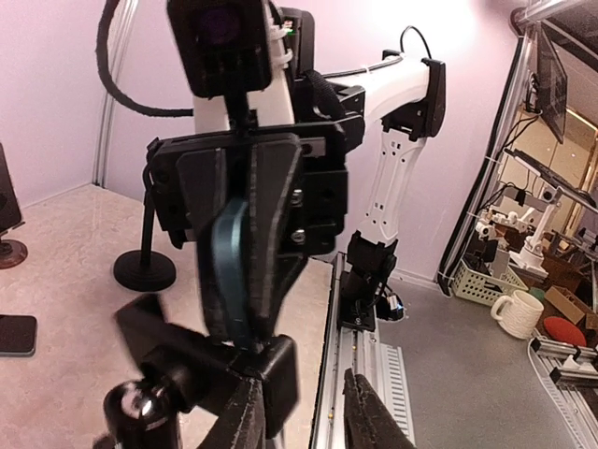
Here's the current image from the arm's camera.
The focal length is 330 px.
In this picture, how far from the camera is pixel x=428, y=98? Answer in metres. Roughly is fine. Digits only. 0.42
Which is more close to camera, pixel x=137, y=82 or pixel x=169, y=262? pixel x=169, y=262
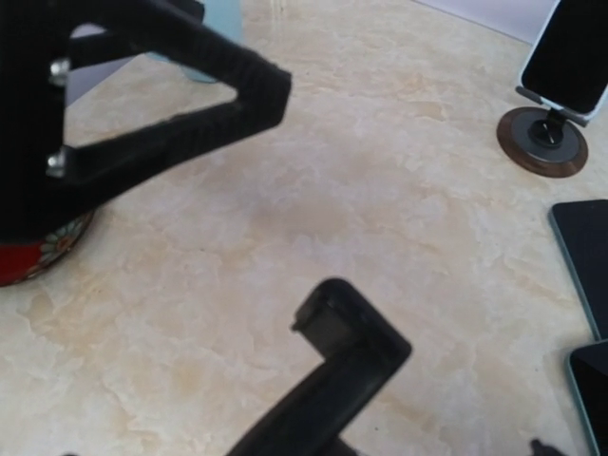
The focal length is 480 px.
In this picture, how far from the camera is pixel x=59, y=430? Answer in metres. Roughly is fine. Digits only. 0.30
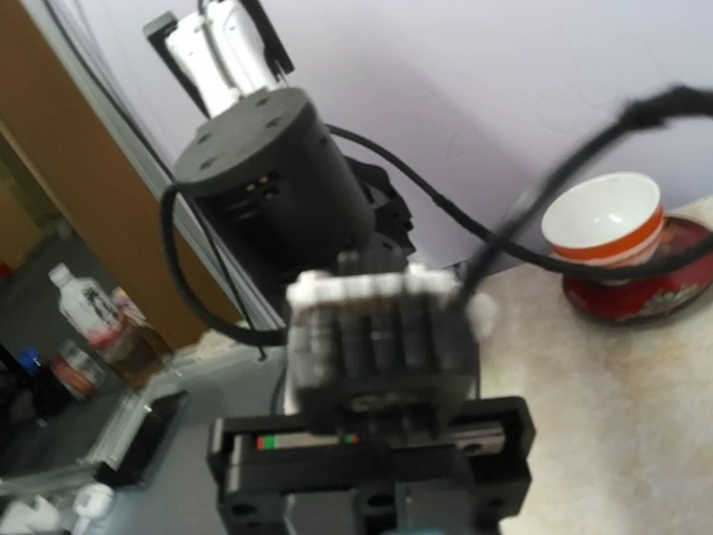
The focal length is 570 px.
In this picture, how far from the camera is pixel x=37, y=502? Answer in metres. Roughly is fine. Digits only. 0.71
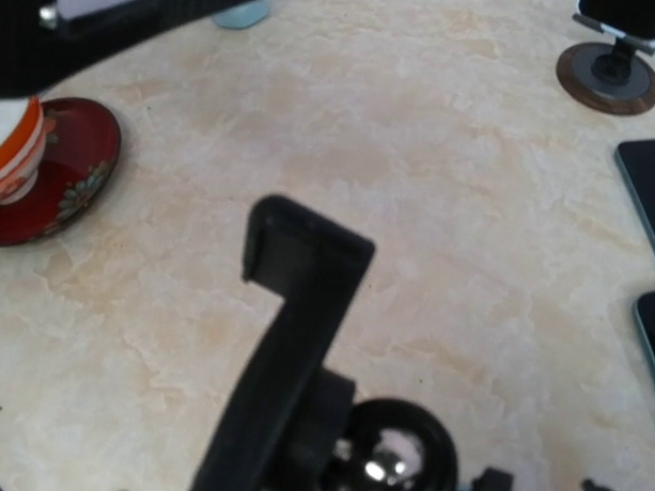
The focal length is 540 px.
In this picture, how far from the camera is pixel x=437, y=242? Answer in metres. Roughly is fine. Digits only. 0.36
